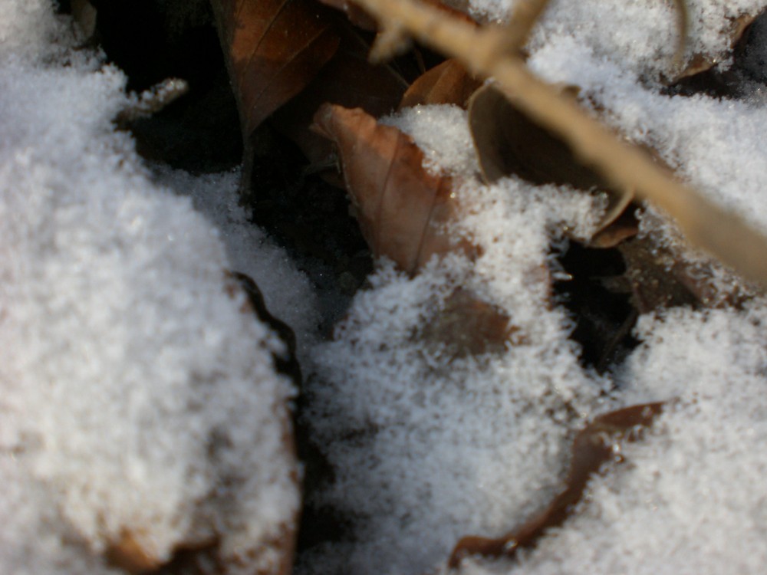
- Find the distance between the dead leaf at x=577, y=481 and the camera.
A. 0.05 m
B. 0.07 m
C. 0.11 m
D. 0.03 m
- C
